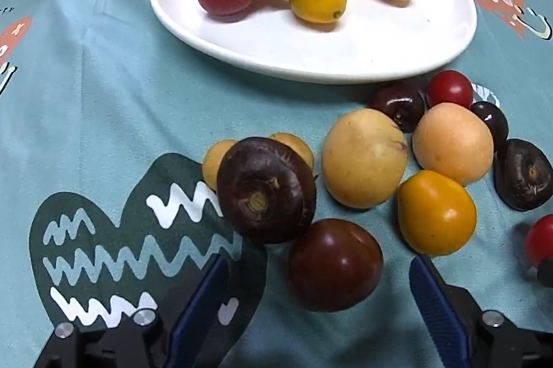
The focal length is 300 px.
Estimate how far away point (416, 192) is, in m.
0.130
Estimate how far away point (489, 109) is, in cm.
15.3
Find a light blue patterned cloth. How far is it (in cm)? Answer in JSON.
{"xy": [70, 204], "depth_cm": 12.5}
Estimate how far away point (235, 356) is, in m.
0.116
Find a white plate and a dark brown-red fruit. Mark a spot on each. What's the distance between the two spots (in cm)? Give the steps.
White plate: pixel (379, 40), depth ≈ 19.2 cm
Dark brown-red fruit: pixel (336, 261), depth ≈ 10.8 cm
Gap in the image plane ≈ 13.2 cm
Depth gap = 19.2 − 10.8 = 8.4 cm
Total distance = √(gap in the image plane² + depth gap²) = √(13.2² + 8.4²) = 15.6 cm
